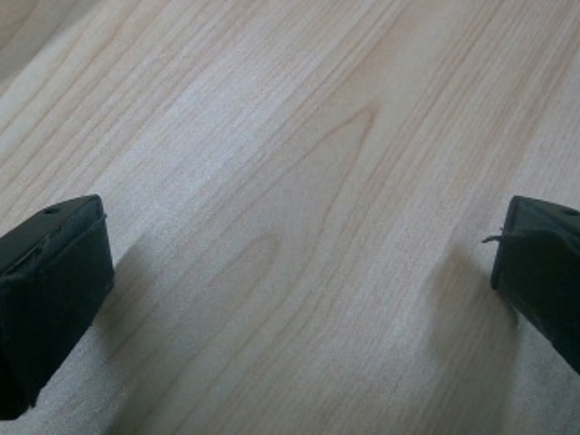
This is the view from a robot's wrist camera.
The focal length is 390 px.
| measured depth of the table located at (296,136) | 112 mm |
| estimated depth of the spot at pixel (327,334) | 91 mm |
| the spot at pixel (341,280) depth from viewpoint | 96 mm |
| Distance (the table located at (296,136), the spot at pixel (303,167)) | 10 mm |
